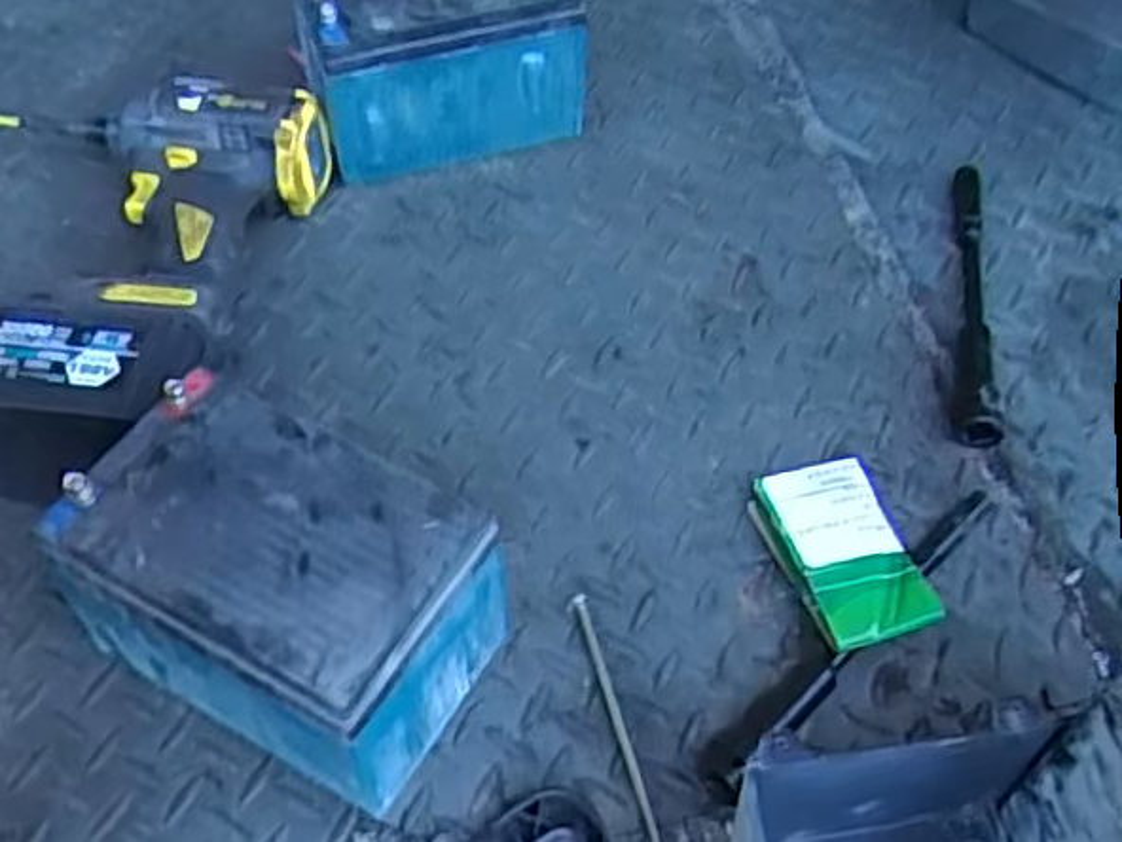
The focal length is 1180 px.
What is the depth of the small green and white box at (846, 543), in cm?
54.5
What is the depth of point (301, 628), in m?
0.445
